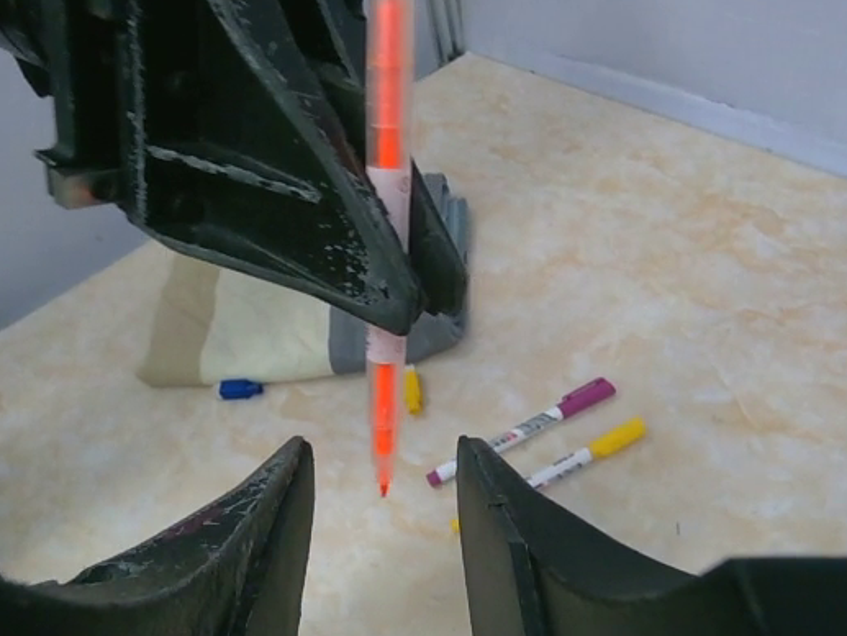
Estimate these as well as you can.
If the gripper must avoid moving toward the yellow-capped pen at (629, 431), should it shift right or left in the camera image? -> left
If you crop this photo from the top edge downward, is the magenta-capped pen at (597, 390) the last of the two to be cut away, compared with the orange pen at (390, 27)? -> yes
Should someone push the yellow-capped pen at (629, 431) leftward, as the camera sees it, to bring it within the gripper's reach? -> yes
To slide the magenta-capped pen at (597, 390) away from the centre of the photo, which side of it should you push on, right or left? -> left
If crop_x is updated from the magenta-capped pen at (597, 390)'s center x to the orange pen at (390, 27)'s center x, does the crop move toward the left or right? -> left
